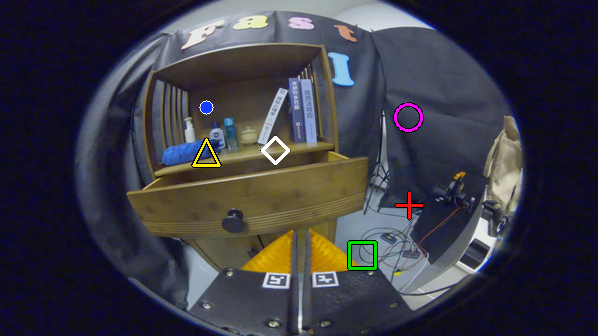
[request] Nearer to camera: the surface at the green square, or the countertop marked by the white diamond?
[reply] the countertop marked by the white diamond
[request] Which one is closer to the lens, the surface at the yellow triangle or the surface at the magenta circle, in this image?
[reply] the surface at the yellow triangle
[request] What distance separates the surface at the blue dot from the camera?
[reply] 54cm
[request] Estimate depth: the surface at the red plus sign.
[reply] 100cm
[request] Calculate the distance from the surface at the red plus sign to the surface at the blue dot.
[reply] 154cm
